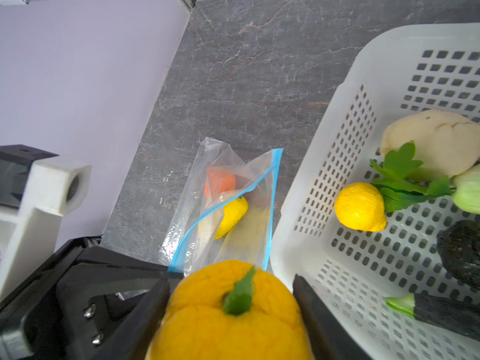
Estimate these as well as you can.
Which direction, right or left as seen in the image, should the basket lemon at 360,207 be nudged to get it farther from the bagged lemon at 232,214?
right
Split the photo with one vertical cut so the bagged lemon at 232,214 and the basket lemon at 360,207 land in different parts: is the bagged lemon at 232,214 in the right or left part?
left
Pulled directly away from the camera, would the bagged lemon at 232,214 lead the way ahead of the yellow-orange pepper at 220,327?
yes
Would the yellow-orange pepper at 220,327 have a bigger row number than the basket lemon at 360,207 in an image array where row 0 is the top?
yes
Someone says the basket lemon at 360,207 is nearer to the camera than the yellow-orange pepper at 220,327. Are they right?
no
